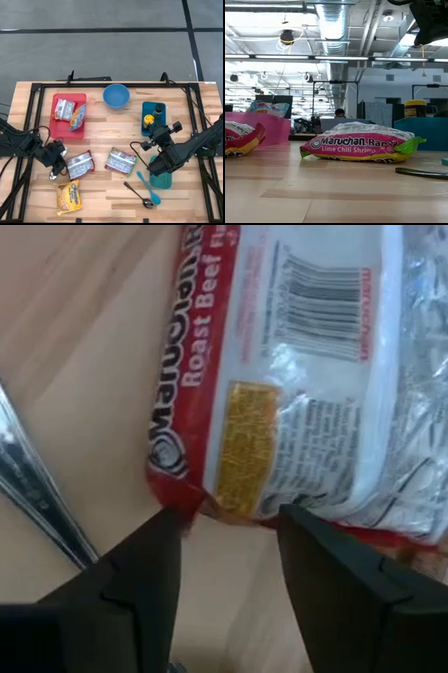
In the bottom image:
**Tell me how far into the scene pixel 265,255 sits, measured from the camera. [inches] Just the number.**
4.3

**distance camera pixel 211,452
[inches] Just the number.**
4.0

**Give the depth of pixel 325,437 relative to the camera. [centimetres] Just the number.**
10.7

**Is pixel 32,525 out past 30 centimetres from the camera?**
No

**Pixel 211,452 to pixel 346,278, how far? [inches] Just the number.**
2.4

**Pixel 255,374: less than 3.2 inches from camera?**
No

